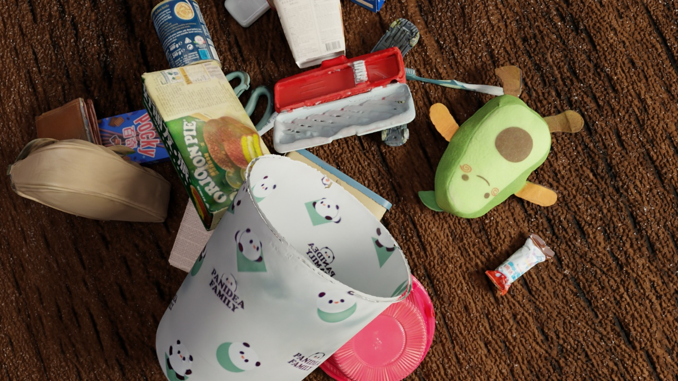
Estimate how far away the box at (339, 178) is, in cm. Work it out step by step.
Endpoints: (296, 150), (385, 212)
Actual span ≈ 16.0 cm
Span in pixels = √((385 - 296)² + (212 - 150)²) = 108 px
Focal length ≈ 490 px
Depth = focal length · actual span / span in pixels = 490 · 16.0 / 108 = 72.6 cm
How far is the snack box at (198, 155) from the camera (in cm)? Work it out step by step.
Endpoints: (143, 74), (218, 223)
Actual span ≈ 23.4 cm
Span in pixels = √((218 - 143)² + (223 - 74)²) = 167 px
Depth = focal length · actual span / span in pixels = 490 · 23.4 / 167 = 68.7 cm
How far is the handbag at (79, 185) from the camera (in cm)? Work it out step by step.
Endpoints: (8, 167), (169, 191)
Actual span ≈ 23.0 cm
Span in pixels = √((169 - 8)² + (191 - 167)²) = 163 px
Depth = focal length · actual span / span in pixels = 490 · 23.0 / 163 = 69.1 cm
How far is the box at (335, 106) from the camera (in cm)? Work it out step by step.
Endpoints: (273, 122), (409, 88)
Actual span ≈ 20.2 cm
Span in pixels = √((409 - 273)² + (122 - 88)²) = 140 px
Depth = focal length · actual span / span in pixels = 490 · 20.2 / 140 = 70.7 cm
